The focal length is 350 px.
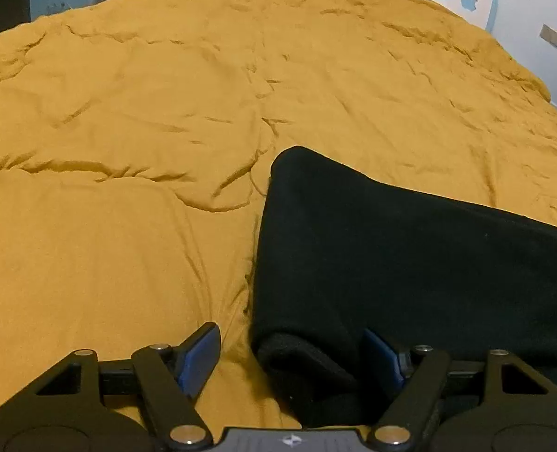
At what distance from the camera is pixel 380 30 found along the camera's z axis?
0.95m

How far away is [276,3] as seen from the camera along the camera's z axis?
0.92 m

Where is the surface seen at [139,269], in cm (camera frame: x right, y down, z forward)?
(-7.1, 2.1, 16.6)

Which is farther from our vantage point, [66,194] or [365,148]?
[365,148]

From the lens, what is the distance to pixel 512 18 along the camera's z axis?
142.0 cm

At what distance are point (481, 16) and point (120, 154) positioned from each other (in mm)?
2056

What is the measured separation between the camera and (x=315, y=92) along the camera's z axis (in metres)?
0.35

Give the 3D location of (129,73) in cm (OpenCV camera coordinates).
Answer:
(-15.1, -15.6, 30.7)

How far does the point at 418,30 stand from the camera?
3.446 ft

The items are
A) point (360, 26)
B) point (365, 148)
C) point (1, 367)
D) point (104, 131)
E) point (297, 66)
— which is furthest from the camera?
point (360, 26)

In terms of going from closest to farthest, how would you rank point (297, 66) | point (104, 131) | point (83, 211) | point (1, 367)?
point (1, 367), point (83, 211), point (104, 131), point (297, 66)

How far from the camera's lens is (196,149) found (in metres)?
0.24

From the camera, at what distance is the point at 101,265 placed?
0.530ft

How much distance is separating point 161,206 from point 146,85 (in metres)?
0.16

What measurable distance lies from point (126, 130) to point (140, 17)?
363 millimetres

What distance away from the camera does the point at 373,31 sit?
0.92 metres

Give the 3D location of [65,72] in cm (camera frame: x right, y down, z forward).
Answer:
(-22.0, -16.2, 28.7)

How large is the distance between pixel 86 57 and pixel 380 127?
12.93 inches

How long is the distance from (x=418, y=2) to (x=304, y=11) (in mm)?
685

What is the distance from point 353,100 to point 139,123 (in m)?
0.22

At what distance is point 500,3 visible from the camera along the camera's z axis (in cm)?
138.4

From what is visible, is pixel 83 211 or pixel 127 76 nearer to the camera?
pixel 83 211

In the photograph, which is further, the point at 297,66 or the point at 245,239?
the point at 297,66
